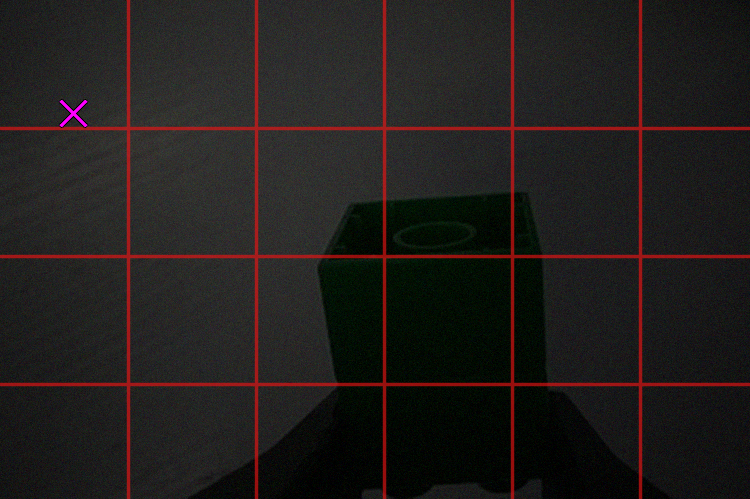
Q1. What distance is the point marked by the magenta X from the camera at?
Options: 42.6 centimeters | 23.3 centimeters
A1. 23.3 centimeters

